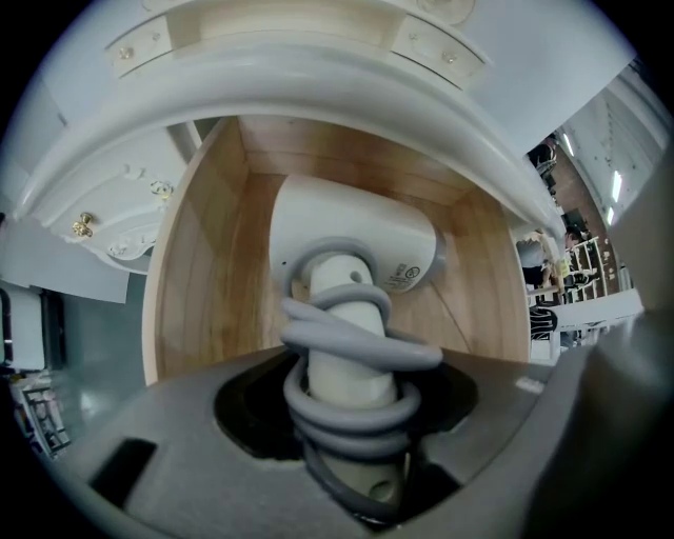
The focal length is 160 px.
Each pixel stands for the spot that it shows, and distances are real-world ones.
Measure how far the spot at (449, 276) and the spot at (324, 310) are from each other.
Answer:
197 mm
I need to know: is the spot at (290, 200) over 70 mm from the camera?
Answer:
Yes
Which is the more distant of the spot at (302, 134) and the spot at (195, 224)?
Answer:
The spot at (302, 134)
